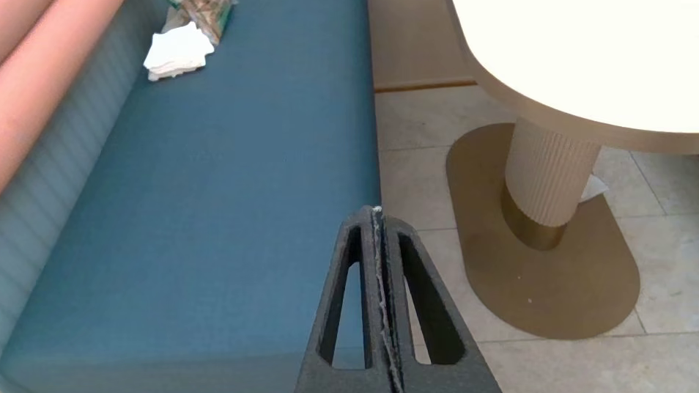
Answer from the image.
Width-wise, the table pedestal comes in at 39.4 centimetres.
